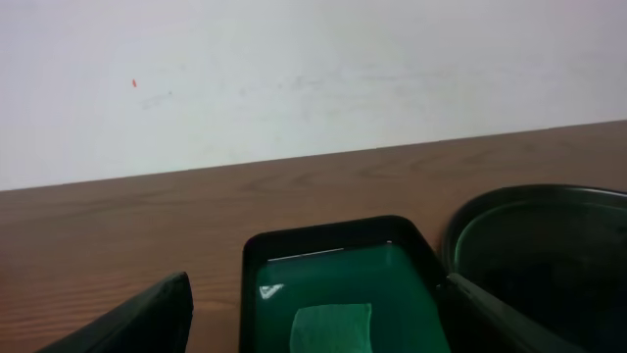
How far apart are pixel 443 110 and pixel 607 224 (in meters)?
0.324

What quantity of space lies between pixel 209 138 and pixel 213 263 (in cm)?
28.2

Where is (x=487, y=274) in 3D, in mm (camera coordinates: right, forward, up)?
(178, 329, -101)

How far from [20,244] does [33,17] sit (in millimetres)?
330

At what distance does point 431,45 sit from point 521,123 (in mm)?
288

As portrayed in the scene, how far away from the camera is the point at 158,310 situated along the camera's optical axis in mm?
76

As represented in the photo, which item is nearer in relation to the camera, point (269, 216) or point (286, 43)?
point (269, 216)

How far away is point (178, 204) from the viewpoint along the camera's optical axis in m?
0.498

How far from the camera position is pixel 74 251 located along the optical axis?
408 millimetres

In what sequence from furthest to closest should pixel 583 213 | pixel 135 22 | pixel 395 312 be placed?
1. pixel 135 22
2. pixel 583 213
3. pixel 395 312

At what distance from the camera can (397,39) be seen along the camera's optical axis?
1.807 feet

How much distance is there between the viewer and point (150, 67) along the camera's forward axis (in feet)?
1.699

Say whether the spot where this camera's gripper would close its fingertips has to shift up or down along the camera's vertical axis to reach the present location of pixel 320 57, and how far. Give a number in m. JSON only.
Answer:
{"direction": "up", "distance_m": 0.238}

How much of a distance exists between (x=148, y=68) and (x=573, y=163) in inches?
29.10

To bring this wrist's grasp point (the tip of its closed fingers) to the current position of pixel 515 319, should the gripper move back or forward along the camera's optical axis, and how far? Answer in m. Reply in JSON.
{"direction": "back", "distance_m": 0.029}

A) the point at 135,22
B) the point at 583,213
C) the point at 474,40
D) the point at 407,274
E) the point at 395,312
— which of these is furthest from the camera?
the point at 474,40

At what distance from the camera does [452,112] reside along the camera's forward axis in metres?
0.634

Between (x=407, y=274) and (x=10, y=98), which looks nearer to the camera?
(x=407, y=274)

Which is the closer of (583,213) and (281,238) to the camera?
(281,238)

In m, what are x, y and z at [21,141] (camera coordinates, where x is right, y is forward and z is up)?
(-0.511, 0.546, 0.060)

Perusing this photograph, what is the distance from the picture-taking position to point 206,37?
1.667 feet

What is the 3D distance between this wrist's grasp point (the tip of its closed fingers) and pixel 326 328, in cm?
18.0

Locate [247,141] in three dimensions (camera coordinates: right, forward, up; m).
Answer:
(-0.128, 0.596, 0.065)

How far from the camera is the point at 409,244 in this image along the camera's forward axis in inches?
14.11

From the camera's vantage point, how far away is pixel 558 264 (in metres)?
0.335

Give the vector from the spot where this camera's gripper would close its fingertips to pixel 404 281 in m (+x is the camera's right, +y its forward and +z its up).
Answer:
(0.092, 0.233, -0.075)

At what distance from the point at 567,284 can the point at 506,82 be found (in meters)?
0.449
